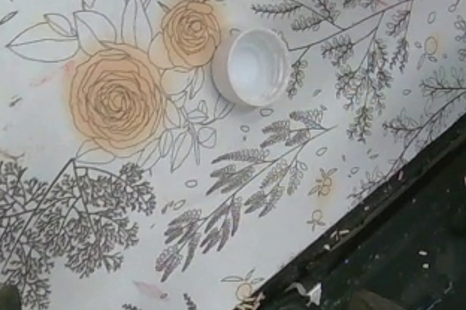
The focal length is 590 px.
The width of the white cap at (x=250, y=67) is 3.3 centimeters.
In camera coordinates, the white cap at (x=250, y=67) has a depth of 23.9 centimeters.
